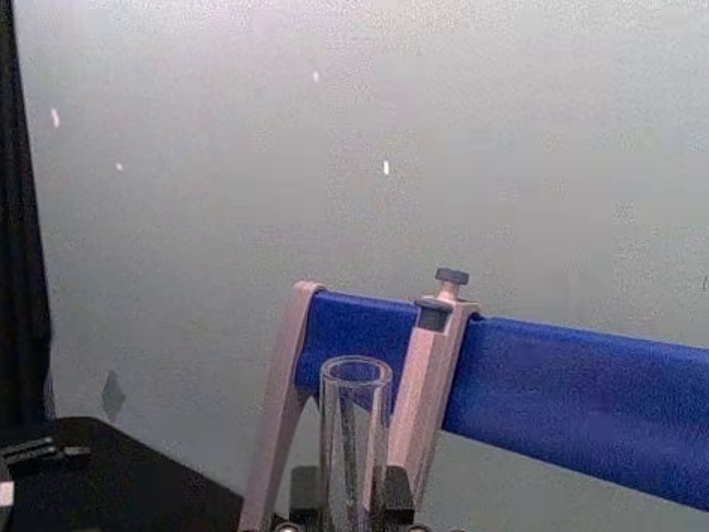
Operator: The spot at (390, 517) closer than 7.3cm to the lens? (Y/N)
Robot: N.
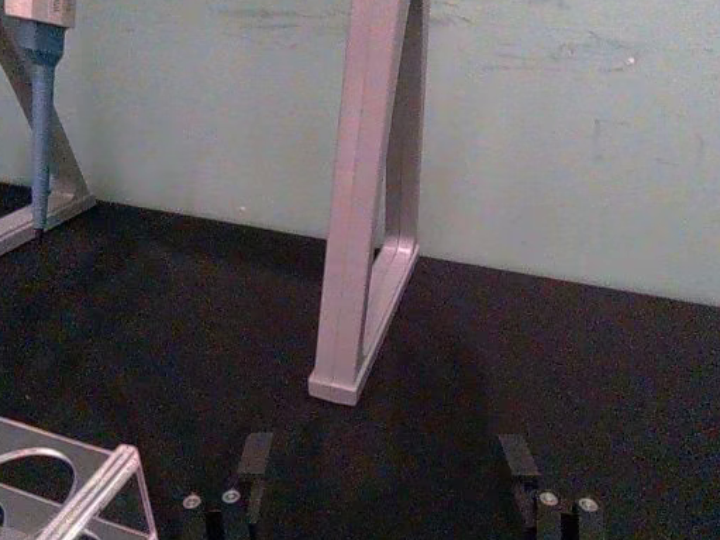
Operator: The spot at (624, 484) closer than 50cm to the lens? (Y/N)
Robot: Y.
